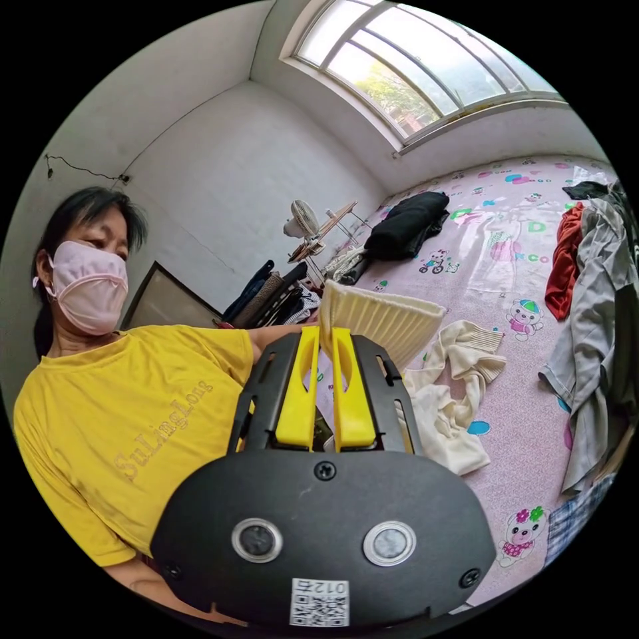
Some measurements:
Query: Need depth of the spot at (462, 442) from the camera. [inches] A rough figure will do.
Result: approximately 11 in
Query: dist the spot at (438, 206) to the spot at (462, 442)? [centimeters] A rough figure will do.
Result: approximately 118 cm
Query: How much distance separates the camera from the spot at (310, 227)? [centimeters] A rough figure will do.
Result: approximately 98 cm
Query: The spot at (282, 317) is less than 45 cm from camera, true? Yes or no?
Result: no
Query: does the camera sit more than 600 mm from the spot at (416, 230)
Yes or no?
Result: yes
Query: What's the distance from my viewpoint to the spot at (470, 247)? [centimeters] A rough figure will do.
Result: approximately 61 cm
